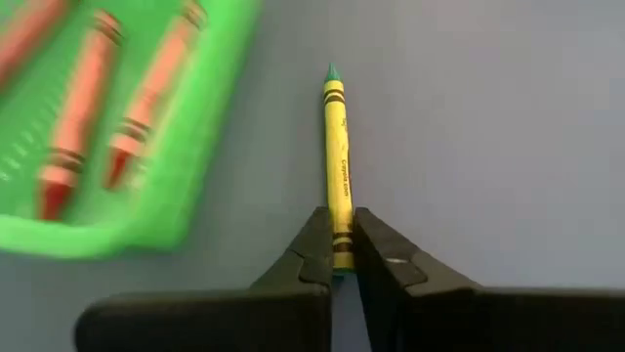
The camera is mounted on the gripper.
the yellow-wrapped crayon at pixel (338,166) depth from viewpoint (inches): 4.3
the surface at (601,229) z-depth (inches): 4.7
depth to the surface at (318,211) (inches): 4.0
